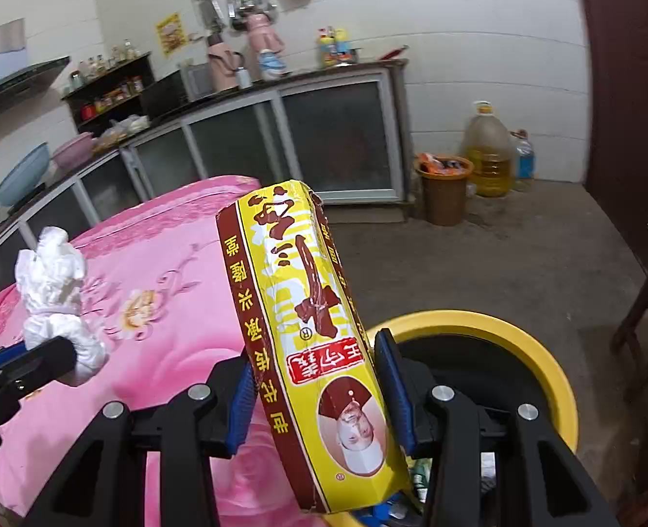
The distance from the camera to the point at (80, 332) is 11 centimeters.
The distance from the camera to the point at (524, 62) is 107 centimeters.
The distance from the camera to the point at (288, 271) is 10 centimeters.
The distance from the camera to the point at (471, 299) is 93 centimeters.
The distance from the camera to the point at (448, 202) is 122 centimeters.
